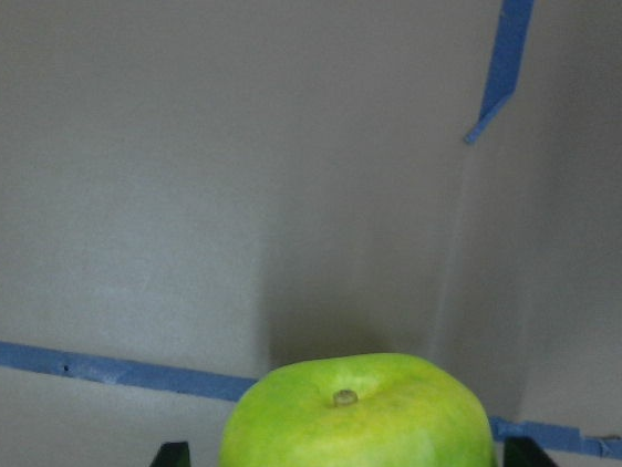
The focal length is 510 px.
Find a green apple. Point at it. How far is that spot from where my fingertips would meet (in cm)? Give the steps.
Where the fingertips would meet: pixel (343, 450), depth ≈ 16.0 cm
Green apple: pixel (365, 442), depth ≈ 13.0 cm
Forward = object depth - fingertip depth = 13.0 - 16.0 = -3.0 cm
Right of the fingertips ≈ 0.3 cm
Down from the fingertips ≈ -1.3 cm
Straight-line distance = √(forward² + right² + down²) = √((-3.0)² + 0.3² + (-1.3)²) = 3.3 cm
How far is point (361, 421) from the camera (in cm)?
13.6
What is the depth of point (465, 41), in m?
0.168
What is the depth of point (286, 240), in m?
0.181
